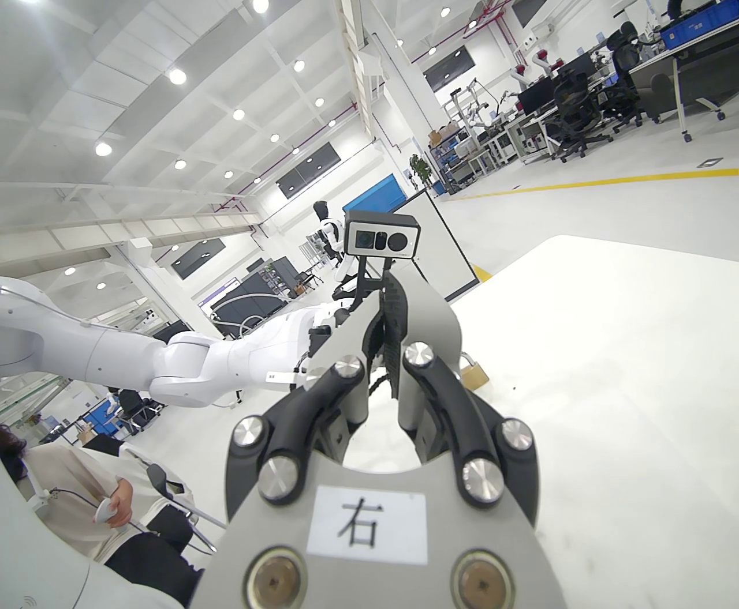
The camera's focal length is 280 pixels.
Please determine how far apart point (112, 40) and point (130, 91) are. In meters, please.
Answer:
Around 0.70 m, point to point.
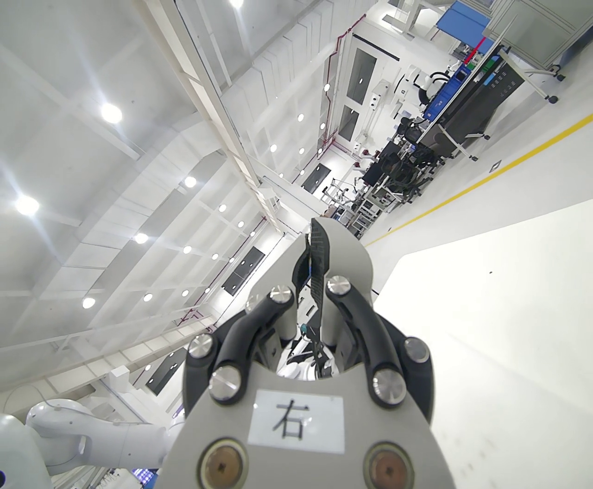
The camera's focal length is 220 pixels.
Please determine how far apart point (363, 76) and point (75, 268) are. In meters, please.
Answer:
Around 7.54 m, point to point.
